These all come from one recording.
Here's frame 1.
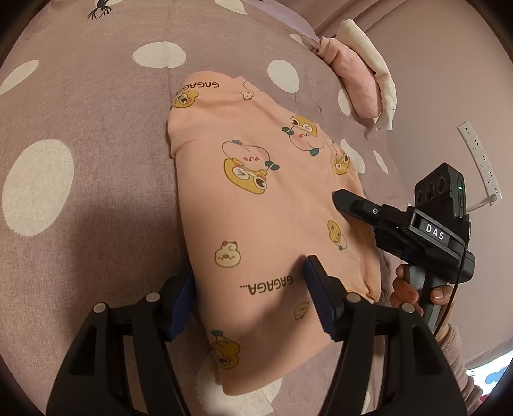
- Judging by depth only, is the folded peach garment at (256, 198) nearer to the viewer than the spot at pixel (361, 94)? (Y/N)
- Y
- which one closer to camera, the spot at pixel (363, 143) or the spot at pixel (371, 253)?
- the spot at pixel (371, 253)
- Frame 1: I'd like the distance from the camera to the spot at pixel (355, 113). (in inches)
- about 15.8 in
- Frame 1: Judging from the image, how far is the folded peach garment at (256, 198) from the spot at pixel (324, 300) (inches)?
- about 2.7 in
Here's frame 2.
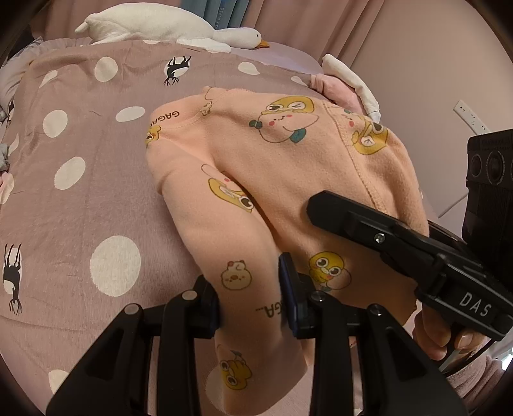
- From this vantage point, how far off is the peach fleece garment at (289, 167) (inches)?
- about 4.2 in
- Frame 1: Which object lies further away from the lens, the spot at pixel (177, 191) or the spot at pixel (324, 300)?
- the spot at pixel (177, 191)
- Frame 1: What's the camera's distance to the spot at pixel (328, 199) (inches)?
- about 6.4 in
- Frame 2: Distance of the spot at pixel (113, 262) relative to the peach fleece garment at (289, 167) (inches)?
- about 7.9 in
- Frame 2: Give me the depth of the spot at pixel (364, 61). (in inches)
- about 37.6 in
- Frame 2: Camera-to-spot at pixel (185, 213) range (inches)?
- about 4.0 in
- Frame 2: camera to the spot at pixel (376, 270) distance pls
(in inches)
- about 3.5 in
